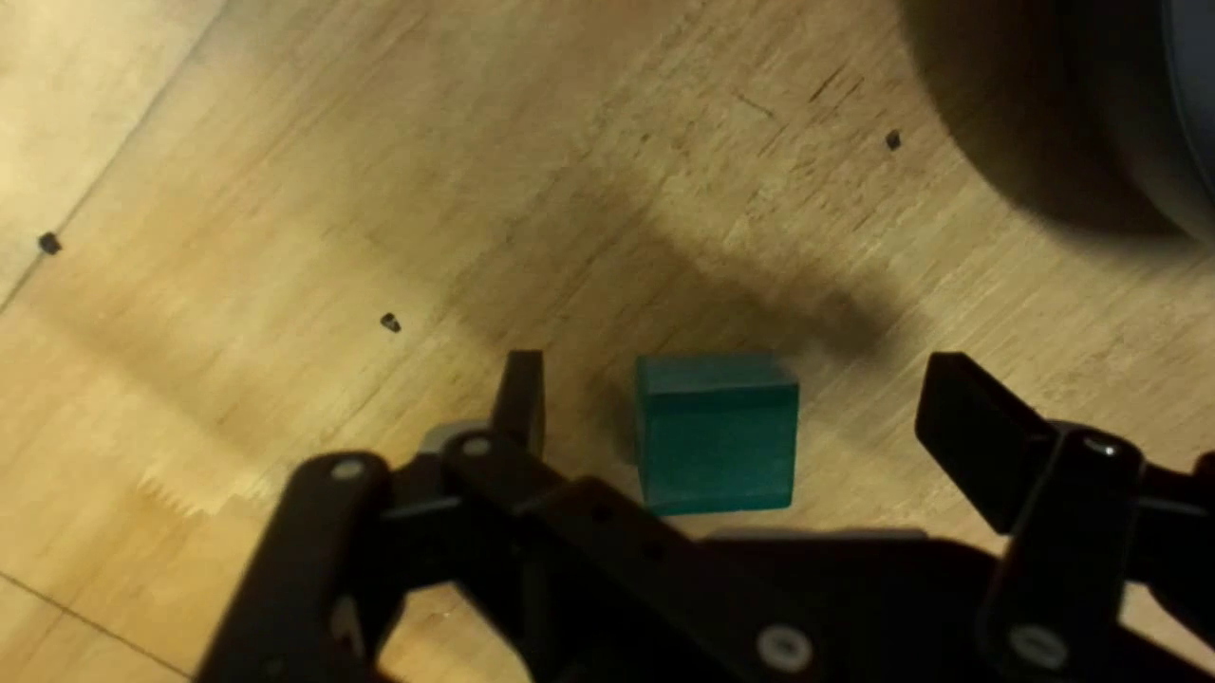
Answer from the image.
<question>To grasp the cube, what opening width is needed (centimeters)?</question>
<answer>Looks like 4.0 centimeters.</answer>
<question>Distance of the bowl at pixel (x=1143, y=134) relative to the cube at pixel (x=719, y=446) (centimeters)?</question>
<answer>Roughly 11.3 centimeters in a straight line.</answer>
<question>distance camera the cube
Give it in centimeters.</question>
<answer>Roughly 17.4 centimeters from the viewpoint.</answer>
